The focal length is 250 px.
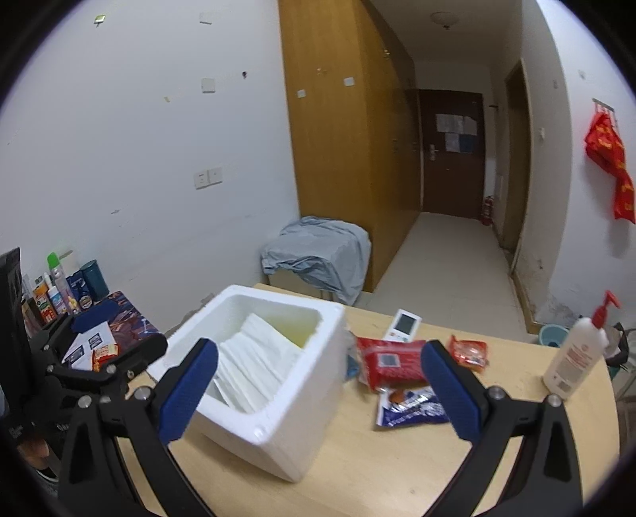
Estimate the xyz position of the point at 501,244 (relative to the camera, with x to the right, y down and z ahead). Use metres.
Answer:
(2.201, -0.312, 2.314)

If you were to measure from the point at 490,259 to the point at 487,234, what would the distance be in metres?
0.844

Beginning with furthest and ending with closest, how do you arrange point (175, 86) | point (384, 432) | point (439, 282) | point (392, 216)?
point (392, 216)
point (439, 282)
point (175, 86)
point (384, 432)

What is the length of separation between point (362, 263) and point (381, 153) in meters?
0.816

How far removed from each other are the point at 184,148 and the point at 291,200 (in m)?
0.935

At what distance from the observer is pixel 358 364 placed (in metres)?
0.355

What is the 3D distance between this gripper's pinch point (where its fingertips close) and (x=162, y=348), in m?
0.109

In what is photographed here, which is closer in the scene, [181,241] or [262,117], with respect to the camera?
[181,241]

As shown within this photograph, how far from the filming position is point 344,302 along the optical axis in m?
1.481

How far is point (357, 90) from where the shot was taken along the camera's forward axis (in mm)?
1207

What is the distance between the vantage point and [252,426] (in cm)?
15.1

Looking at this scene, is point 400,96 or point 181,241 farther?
point 400,96

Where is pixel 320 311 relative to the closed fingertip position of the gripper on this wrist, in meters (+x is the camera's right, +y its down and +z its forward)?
(0.000, 0.009, 0.140)

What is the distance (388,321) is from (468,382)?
0.416m

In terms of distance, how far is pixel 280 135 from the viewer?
1.498 meters

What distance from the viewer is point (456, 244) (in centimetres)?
252.1

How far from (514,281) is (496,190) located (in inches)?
70.88

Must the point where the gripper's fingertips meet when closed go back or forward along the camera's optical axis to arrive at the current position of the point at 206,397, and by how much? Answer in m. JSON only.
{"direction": "forward", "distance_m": 0.044}

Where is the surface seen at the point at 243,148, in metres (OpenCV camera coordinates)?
(-0.442, -0.723, 1.260)

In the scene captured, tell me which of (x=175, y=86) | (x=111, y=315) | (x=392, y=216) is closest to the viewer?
(x=111, y=315)

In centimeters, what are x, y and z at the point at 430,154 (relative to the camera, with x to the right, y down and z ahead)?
(174.6, -182.0, 321.9)

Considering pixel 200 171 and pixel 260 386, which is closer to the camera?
pixel 260 386

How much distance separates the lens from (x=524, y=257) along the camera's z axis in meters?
1.529

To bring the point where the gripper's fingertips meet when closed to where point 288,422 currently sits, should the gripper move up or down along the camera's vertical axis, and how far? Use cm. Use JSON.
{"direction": "down", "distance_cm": 8.3}

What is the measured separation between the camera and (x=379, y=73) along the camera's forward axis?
136.1 centimetres

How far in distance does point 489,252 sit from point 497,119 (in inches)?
76.80

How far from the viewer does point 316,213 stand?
71.14 inches
